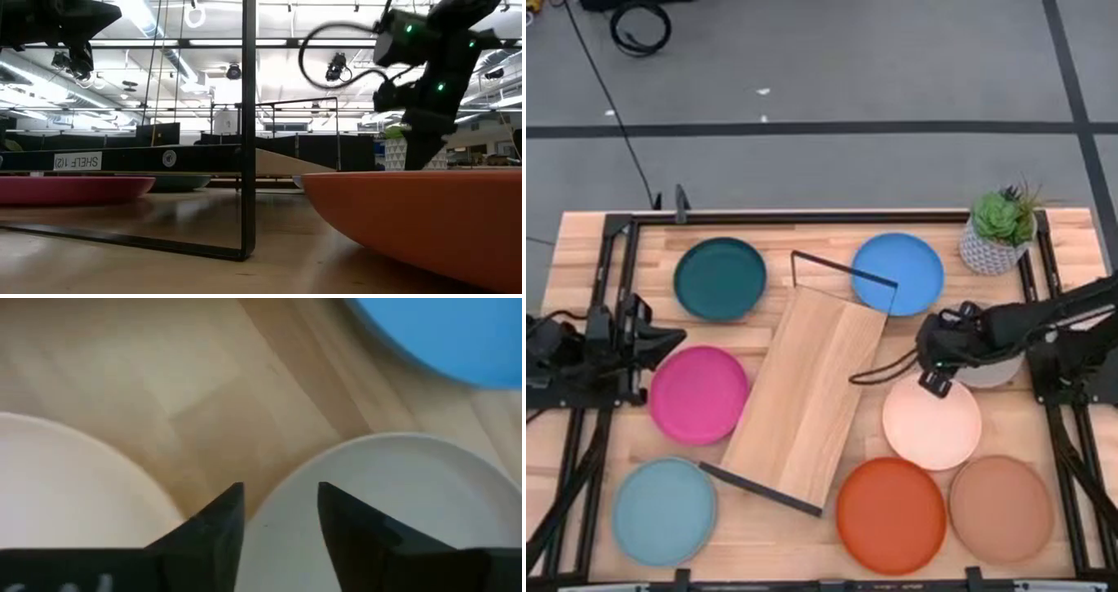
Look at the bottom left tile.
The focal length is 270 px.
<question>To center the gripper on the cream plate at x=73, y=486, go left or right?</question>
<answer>That's left.</answer>
